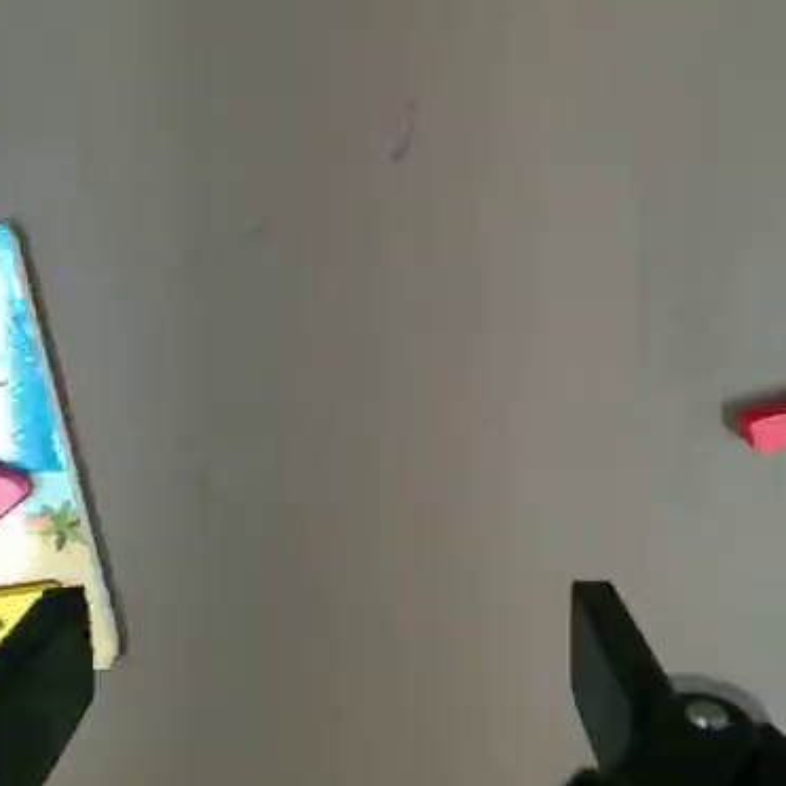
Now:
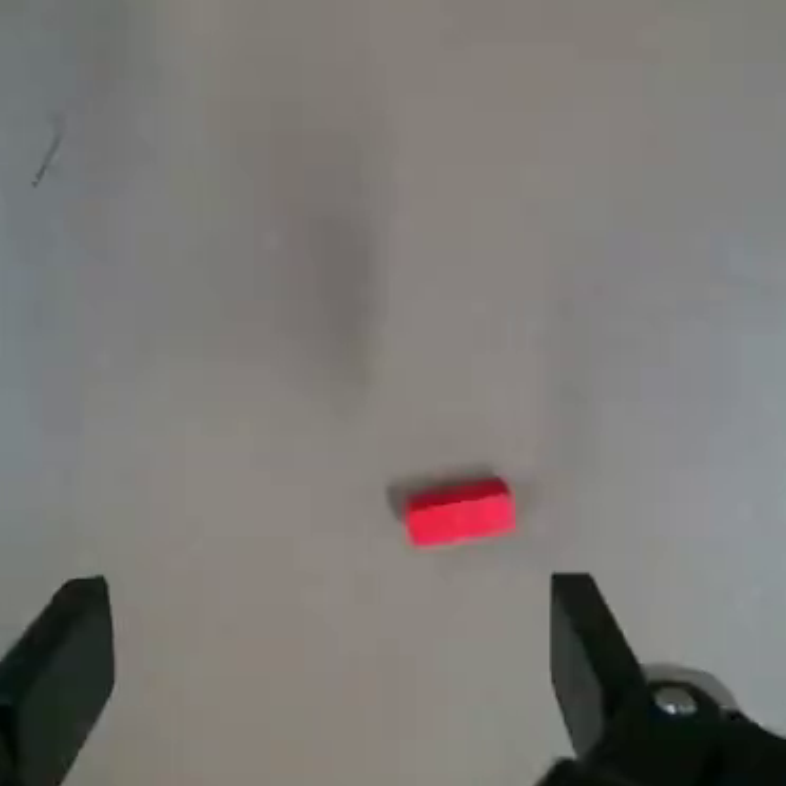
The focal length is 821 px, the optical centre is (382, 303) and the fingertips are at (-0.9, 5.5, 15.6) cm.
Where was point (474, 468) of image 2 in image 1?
out of view
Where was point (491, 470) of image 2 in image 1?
out of view
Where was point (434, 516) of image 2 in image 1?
[771, 425]
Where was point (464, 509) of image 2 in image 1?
out of view
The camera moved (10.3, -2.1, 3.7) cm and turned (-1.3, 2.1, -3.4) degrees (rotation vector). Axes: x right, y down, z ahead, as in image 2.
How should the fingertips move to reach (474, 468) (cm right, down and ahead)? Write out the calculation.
Same point in image 1: out of view, so can't triangulate
Depth ≈ 24.7 cm
Right of the camera = (x − centre x) × depth ÷ focal length = (474 − 382) × 24.7 ÷ 821 = 2.8 cm
Down from the camera = (y − centre y) × depth ÷ focal length = (468 − 303) × 24.7 ÷ 821 = 5.0 cm
From the fingertips = (right, down, depth) − fingertips = (2.8, 5.0, 24.7) − (-0.9, 5.5, 15.6) = (3.7, -0.5, 9.1) cm
If I closed now, would that point be between the fingertips? no
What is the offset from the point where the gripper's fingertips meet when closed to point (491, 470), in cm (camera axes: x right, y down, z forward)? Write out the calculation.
Same point in image 1: out of view, so can't triangulate
Depth ≈ 24.6 cm
Right of the camera = (x − centre x) × depth ÷ focal length = (491 − 382) × 24.6 ÷ 821 = 3.3 cm
Down from the camera = (y − centre y) × depth ÷ focal length = (470 − 303) × 24.6 ÷ 821 = 5.0 cm
From the fingertips = (right, down, depth) − fingertips = (3.3, 5.0, 24.6) − (-0.9, 5.5, 15.6) = (4.2, -0.5, 9.0) cm
If I closed now, would that point be between the fingertips? no
